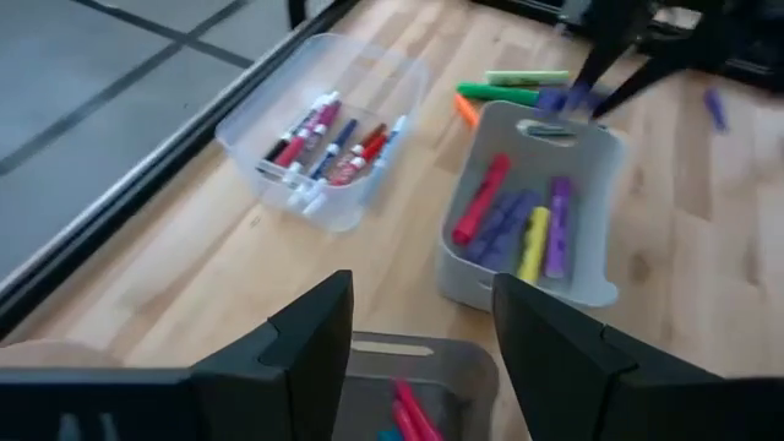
Is the bin at (532,227) on the gripper's right or left side?
right
How far away along the pointing direction is the bin at (532,227) from the gripper fingertips?
27.6 cm
